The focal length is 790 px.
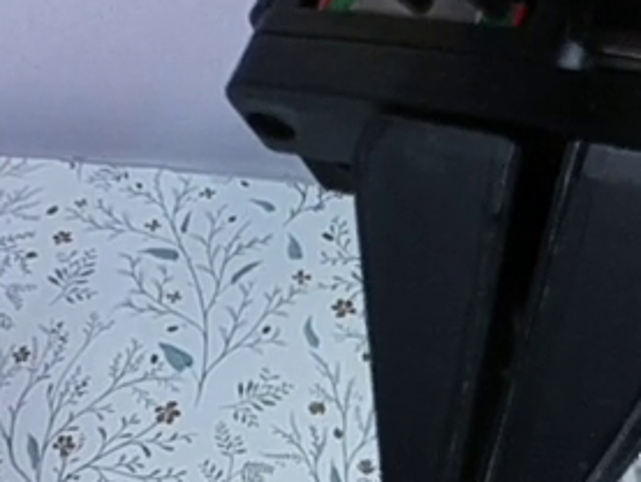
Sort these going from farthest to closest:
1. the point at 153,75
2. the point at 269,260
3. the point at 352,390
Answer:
the point at 153,75, the point at 269,260, the point at 352,390

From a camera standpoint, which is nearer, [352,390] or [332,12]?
[332,12]

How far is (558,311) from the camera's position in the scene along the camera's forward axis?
0.082 metres

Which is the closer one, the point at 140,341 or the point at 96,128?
the point at 140,341

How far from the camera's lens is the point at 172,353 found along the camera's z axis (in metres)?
0.571

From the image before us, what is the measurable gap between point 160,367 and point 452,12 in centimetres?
49.4

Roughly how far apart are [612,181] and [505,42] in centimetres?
2.3

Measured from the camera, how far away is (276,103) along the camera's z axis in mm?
108

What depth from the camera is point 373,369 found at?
93mm

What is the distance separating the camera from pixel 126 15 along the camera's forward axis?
69.7cm

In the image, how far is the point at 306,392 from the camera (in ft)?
1.808

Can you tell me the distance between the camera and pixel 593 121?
0.278 ft

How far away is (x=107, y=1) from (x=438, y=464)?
2.238 feet

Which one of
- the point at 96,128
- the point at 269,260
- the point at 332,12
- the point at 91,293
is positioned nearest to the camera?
the point at 332,12

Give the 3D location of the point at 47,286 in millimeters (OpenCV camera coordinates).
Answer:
(-221, 33, 614)

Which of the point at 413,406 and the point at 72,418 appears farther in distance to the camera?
the point at 72,418

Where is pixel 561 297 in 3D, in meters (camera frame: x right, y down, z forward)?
(0.026, 0.006, 0.083)

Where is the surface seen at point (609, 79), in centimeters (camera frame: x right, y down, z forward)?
(3.3, -1.9, 8.7)

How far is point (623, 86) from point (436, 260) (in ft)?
0.098

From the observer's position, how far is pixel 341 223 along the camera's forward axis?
68.8cm

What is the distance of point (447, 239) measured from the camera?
0.090 meters

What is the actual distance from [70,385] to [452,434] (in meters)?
0.502

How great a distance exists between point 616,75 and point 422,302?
0.035m
